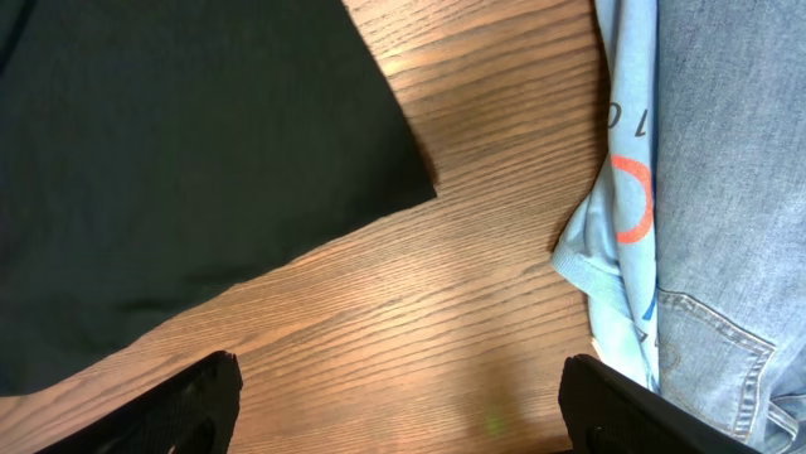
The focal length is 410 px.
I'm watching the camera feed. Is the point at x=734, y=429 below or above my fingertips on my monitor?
Below

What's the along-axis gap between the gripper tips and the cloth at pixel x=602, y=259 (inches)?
About 6.1 in

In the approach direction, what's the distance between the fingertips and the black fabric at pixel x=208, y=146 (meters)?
About 0.195 m

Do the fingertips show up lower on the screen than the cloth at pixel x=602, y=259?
Yes

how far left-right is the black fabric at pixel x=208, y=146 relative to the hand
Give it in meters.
Left 0.128 m

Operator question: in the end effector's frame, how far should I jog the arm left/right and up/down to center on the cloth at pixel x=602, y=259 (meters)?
Right 0.128 m, down 0.056 m

